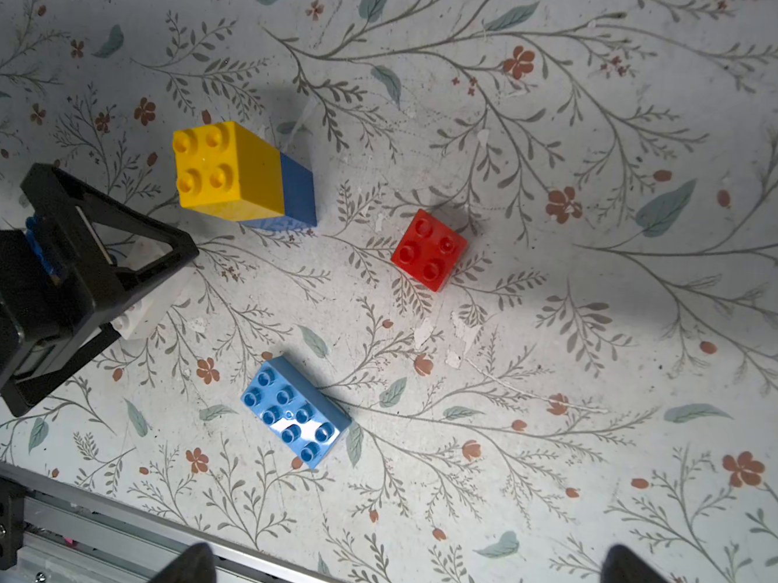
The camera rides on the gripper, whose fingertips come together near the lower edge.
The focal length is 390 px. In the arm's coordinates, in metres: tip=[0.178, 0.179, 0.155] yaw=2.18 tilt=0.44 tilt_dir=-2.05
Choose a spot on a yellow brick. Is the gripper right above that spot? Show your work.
Yellow brick: pixel (228, 166)
Going straight down, the gripper lands at: (466, 412)
Error right in the image: about -0.099 m
Error up in the image: about 0.117 m
Image right, in the arm's axes = (cos(yaw), sin(yaw)) = (cos(2.18), sin(2.18)) = (-0.572, 0.820)
Image up, in the arm's axes = (-sin(yaw), cos(yaw)) = (-0.820, -0.572)
Move = error right * image right + error up * image up = -0.099 * (-0.572, 0.820) + 0.117 * (-0.820, -0.572) = (-0.039, -0.148) m
Target = tip + move = (0.178, 0.179) + (-0.039, -0.148) = (0.139, 0.031) m
Length of the move = sqrt((-0.039)^2 + (-0.148)^2) = 0.153 m
Lined up (within 0.02 m)? 0.153 >= 0.02, so no
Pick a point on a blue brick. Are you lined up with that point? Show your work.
Blue brick: pixel (283, 399)
Going straight down, the gripper lands at: (466, 412)
Error right in the image: about -0.110 m
Error up in the image: about 0.007 m
Image right, in the arm's axes = (cos(yaw), sin(yaw)) = (cos(2.18), sin(2.18)) = (-0.572, 0.820)
Image up, in the arm's axes = (-sin(yaw), cos(yaw)) = (-0.820, -0.572)
Move = error right * image right + error up * image up = -0.110 * (-0.572, 0.820) + 0.007 * (-0.820, -0.572) = (0.057, -0.094) m
Target = tip + move = (0.178, 0.179) + (0.057, -0.094) = (0.235, 0.085) m
Length of the move = sqrt(0.057^2 + (-0.094)^2) = 0.110 m
Lined up (within 0.02 m)? 0.110 >= 0.02, so no
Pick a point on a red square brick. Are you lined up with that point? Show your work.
Red square brick: pixel (430, 248)
Going straight down, the gripper lands at: (466, 412)
Error right in the image: about -0.019 m
Error up in the image: about 0.090 m
Image right, in the arm's axes = (cos(yaw), sin(yaw)) = (cos(2.18), sin(2.18)) = (-0.572, 0.820)
Image up, in the arm's axes = (-sin(yaw), cos(yaw)) = (-0.820, -0.572)
Move = error right * image right + error up * image up = -0.019 * (-0.572, 0.820) + 0.090 * (-0.820, -0.572) = (-0.063, -0.067) m
Target = tip + move = (0.178, 0.179) + (-0.063, -0.067) = (0.115, 0.112) m
Length of the move = sqrt((-0.063)^2 + (-0.067)^2) = 0.092 m
Lined up (within 0.02 m)? 0.092 >= 0.02, so no
